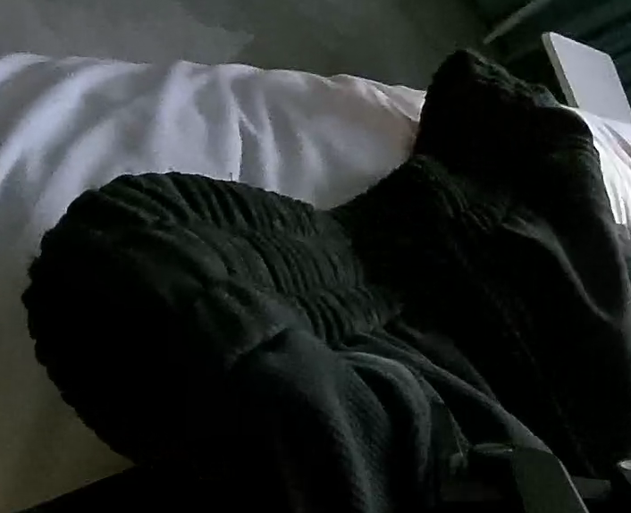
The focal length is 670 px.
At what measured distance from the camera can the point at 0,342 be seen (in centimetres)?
19.5

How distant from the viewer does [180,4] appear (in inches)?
46.17

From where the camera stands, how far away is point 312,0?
4.759 feet

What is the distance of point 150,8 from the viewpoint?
3.678 ft

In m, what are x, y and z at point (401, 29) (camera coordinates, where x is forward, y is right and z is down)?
(1.659, 0.215, -0.593)

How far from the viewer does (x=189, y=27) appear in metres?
1.18

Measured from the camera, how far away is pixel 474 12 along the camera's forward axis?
198.8 cm

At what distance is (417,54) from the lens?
5.493ft

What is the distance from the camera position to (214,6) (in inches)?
48.44

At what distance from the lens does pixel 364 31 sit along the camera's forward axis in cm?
154.1
